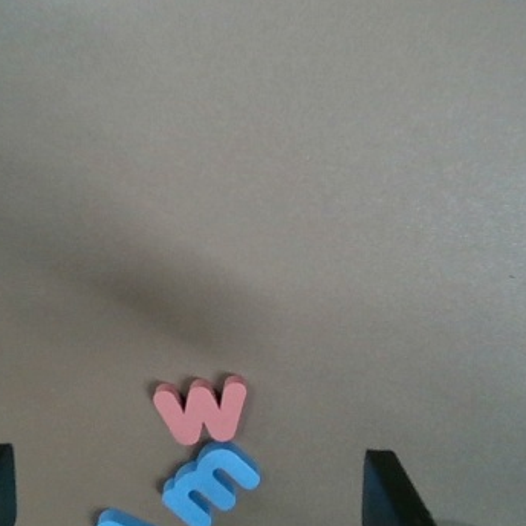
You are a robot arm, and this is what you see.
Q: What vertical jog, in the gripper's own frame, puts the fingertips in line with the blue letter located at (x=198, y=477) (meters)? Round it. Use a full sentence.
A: For the arm to point straight at the blue letter located at (x=198, y=477), its up/down shift in the gripper's own frame is 0.03 m down.
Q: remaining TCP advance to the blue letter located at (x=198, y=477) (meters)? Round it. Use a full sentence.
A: Measured along the approach axis, the fingertips are short of the blue letter located at (x=198, y=477) by 0.07 m.
